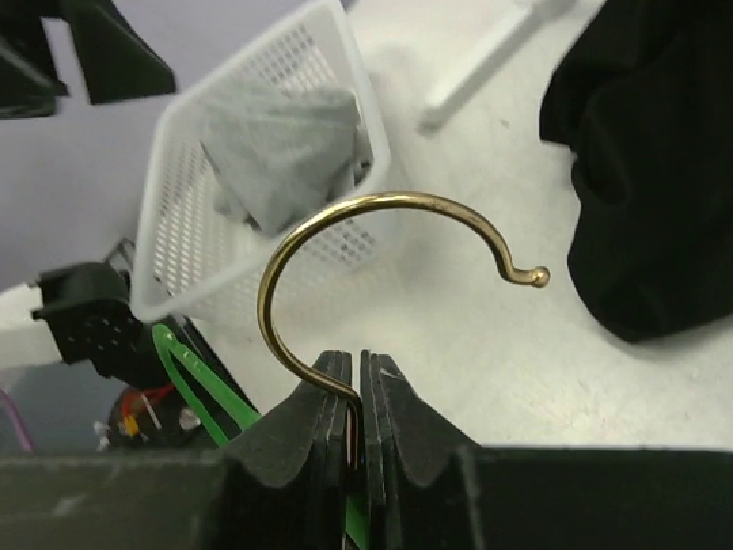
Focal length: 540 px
The 3D distance between the spot at pixel column 621, row 207 and the white basket at column 185, row 246 comes to 42.3 cm.
The distance between the lens and the spot at pixel column 168, row 334 is 53.4 cm.
The vector from the spot at pixel column 591, row 150 to the spot at pixel column 63, row 370 has a length of 66.3 cm.
